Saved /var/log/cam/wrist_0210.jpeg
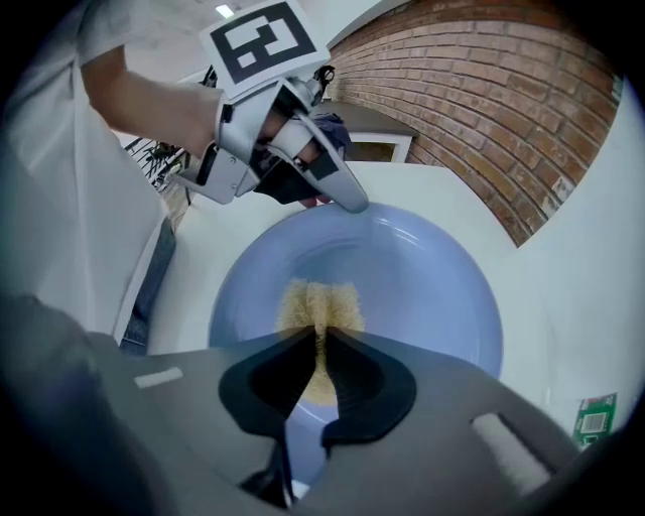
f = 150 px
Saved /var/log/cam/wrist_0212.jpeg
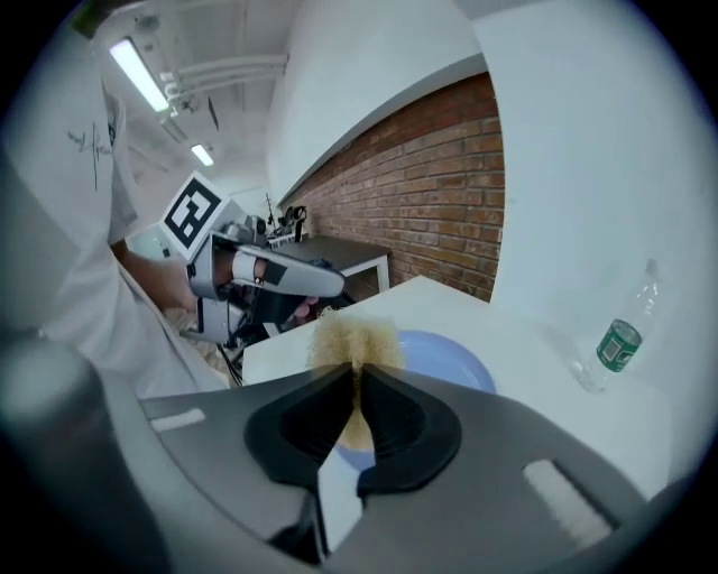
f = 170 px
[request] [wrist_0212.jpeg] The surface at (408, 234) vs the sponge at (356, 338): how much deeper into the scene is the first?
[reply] 69.6 cm farther.
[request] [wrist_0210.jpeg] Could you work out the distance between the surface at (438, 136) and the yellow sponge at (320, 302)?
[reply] The distance is about 76.7 cm.
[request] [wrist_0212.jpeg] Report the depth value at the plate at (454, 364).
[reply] Looks like 25.1 cm.
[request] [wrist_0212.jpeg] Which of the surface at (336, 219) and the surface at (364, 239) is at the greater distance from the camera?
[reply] The surface at (336, 219) is the more distant one.
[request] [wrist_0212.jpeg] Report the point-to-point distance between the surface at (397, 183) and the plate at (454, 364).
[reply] Around 80.0 cm.
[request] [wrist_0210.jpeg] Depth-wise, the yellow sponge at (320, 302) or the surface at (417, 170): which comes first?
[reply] the yellow sponge at (320, 302)
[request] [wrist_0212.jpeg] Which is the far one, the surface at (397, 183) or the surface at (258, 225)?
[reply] It would be the surface at (397, 183).
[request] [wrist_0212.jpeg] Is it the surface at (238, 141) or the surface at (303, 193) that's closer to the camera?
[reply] I'd say the surface at (303, 193).
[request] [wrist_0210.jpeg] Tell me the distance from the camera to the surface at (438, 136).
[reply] Maybe 43.5 cm.
